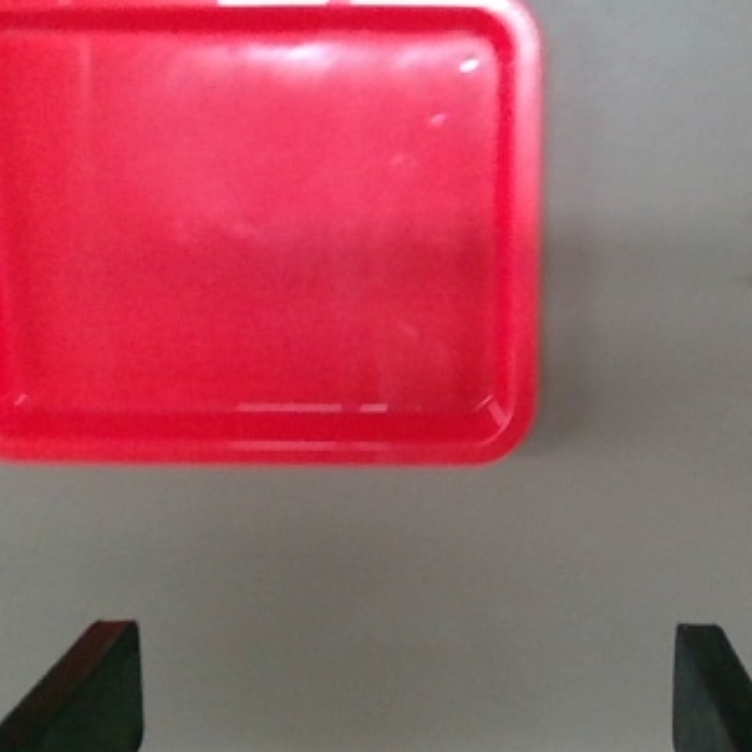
[request] how far in front of the tool tip is the red tray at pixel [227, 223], along the approach
[cm] Return JSON.
[reply] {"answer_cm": 36.1}
[request] Do I correct left or right to get aligned with the red tray? Return JSON.
[reply] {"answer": "left"}
[request] how about the red tray, up or down from the gripper axis in the gripper cam? Return JSON.
[reply] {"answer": "up"}
